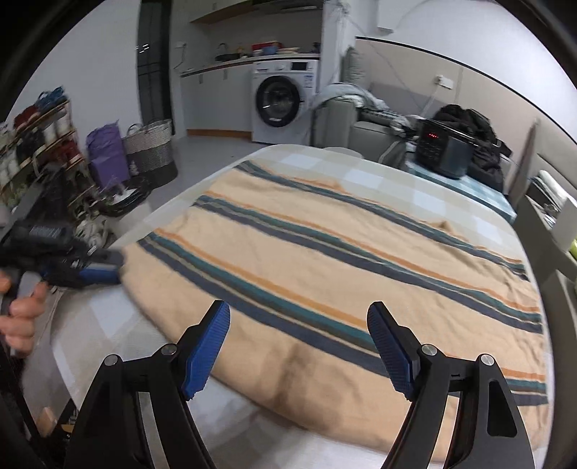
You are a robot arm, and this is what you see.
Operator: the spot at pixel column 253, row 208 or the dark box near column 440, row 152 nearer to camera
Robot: the spot at pixel column 253, row 208
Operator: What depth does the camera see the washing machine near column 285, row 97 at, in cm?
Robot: ~158.0 cm
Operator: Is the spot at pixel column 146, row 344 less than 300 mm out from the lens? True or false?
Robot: true
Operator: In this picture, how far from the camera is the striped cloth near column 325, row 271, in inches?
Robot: ~10.1 in
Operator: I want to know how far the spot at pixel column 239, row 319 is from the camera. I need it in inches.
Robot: ~7.9 in
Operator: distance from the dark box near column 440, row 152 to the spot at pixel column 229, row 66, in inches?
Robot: ~86.7 in
